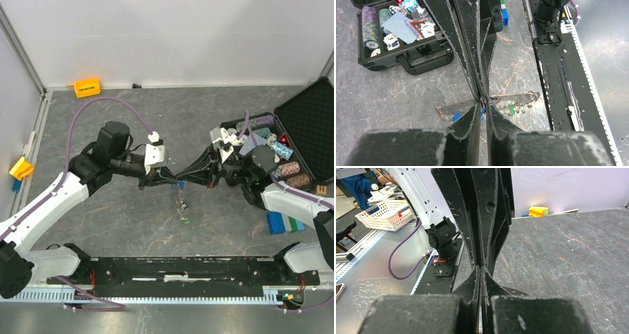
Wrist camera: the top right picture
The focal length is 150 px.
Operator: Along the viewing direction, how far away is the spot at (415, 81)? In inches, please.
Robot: 16.3 inches.
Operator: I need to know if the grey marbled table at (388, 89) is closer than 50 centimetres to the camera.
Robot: Yes
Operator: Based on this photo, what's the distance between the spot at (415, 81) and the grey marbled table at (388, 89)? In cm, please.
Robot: Looks like 7.7 centimetres.
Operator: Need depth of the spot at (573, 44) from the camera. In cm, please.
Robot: Looks like 42.5 centimetres.
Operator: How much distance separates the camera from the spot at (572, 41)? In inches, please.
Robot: Looks like 16.9 inches.
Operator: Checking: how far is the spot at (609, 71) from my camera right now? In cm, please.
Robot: 39.1 centimetres from the camera.
